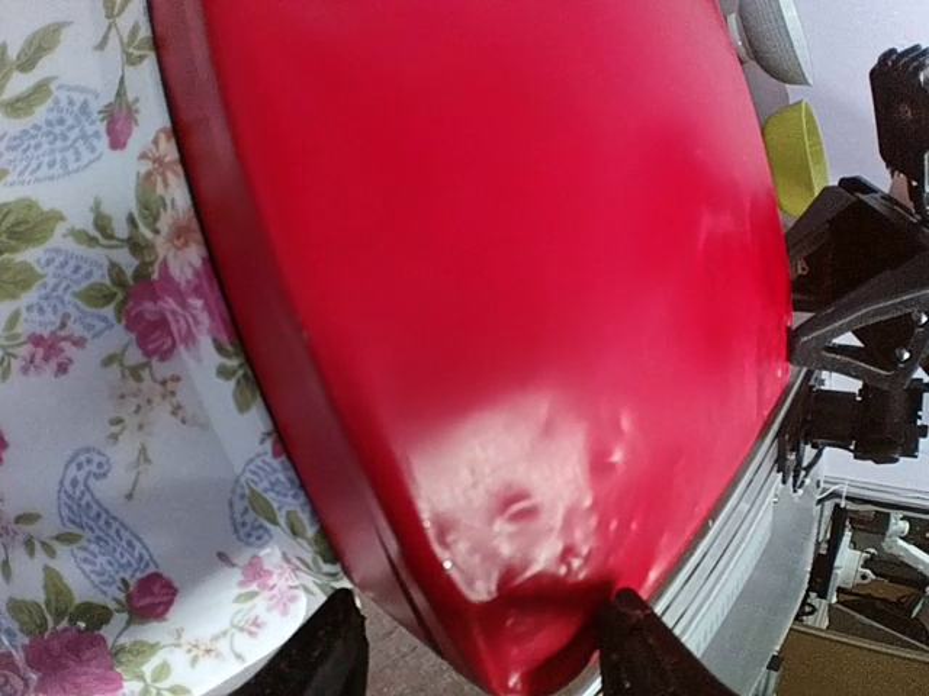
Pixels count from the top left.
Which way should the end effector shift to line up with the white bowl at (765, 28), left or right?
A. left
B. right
B. right
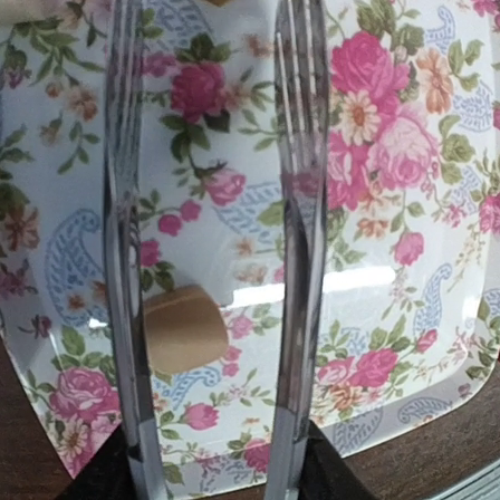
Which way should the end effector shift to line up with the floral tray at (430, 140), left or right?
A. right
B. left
A. right
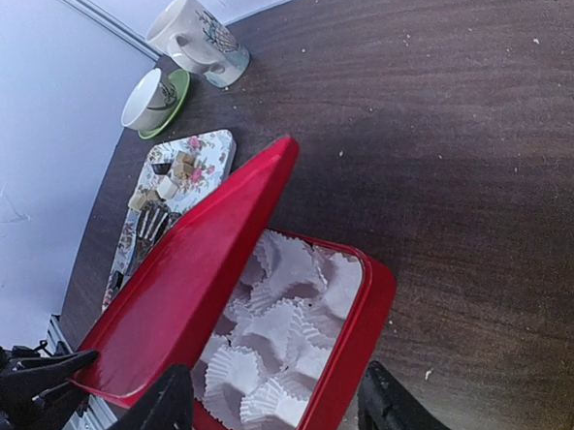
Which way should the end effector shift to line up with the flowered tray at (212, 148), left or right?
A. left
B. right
A. left
